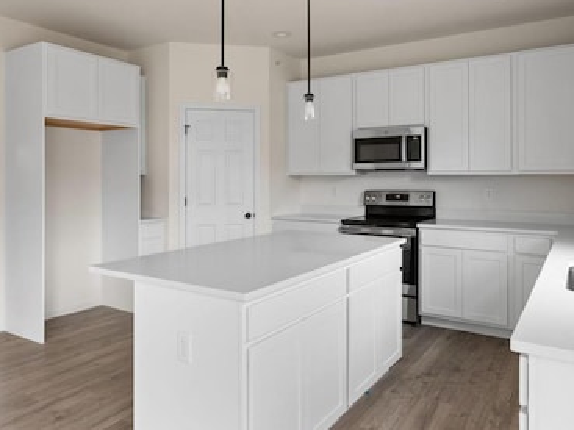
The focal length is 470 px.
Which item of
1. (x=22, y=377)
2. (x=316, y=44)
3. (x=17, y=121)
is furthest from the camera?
(x=316, y=44)

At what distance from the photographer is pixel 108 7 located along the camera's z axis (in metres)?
3.63

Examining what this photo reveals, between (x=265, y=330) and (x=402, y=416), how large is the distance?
1.21m

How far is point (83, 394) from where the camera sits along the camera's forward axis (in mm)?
2986

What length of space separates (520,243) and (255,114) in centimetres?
270

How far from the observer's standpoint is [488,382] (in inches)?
120

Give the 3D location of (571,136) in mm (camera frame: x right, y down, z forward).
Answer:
(2217, -616, 3585)

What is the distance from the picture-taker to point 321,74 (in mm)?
5136

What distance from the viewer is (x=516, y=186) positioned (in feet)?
13.6

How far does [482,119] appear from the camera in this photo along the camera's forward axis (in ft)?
13.0

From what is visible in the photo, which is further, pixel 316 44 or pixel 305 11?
pixel 316 44

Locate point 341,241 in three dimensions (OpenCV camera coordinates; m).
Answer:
(0.34, 0.16, 2.96)

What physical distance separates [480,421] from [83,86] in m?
3.78

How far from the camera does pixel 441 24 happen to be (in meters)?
3.97

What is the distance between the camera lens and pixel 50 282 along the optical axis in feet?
14.8

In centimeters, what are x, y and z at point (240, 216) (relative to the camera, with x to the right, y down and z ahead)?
(-47, 0, 482)

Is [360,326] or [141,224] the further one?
[141,224]

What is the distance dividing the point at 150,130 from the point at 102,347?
209cm

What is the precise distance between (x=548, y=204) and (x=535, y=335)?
3.23 meters

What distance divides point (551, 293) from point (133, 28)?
3920mm

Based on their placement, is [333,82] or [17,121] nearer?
[17,121]

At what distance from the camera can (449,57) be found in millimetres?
4328

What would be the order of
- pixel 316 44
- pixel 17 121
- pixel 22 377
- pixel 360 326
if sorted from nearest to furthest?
pixel 360 326, pixel 22 377, pixel 17 121, pixel 316 44
